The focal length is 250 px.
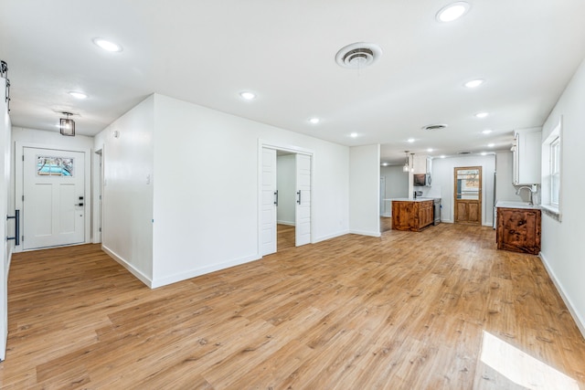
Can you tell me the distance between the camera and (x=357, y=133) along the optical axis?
215 inches

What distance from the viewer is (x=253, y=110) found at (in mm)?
3840

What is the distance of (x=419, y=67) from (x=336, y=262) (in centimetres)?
312

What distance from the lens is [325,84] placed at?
2.91 m

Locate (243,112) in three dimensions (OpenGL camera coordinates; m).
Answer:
(-0.77, 1.30, -3.98)

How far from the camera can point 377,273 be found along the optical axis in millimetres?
3805

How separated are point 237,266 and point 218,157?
1.78m

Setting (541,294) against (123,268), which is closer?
(541,294)

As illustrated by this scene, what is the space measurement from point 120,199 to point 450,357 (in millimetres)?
4849

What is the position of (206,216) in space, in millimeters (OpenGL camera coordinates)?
(-1286, -326, -3748)

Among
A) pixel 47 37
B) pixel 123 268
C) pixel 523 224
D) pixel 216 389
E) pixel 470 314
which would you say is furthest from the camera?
pixel 523 224

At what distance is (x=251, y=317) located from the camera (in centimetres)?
251

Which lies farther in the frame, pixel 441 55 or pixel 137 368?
pixel 441 55

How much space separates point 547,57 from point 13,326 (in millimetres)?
5479

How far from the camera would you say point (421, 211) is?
25.2 feet

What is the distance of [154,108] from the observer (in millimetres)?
3211

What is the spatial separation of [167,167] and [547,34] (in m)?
3.97

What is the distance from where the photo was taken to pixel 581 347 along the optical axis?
79.2 inches

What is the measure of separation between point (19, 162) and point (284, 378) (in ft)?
21.6

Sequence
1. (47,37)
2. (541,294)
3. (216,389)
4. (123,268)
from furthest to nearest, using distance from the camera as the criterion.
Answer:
(123,268)
(541,294)
(47,37)
(216,389)

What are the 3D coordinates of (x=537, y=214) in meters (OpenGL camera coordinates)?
(4.65, -0.37, -4.79)

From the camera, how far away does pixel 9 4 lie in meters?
1.64

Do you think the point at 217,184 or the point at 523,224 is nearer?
the point at 217,184
